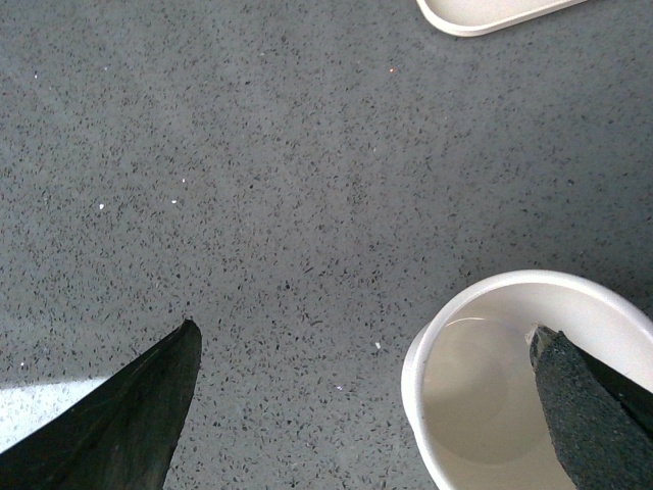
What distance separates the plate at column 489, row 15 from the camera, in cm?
29

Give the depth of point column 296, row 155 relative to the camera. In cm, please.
27

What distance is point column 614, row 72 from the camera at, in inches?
10

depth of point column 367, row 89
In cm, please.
28

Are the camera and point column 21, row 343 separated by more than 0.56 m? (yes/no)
no

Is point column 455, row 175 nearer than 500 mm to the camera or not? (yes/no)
yes

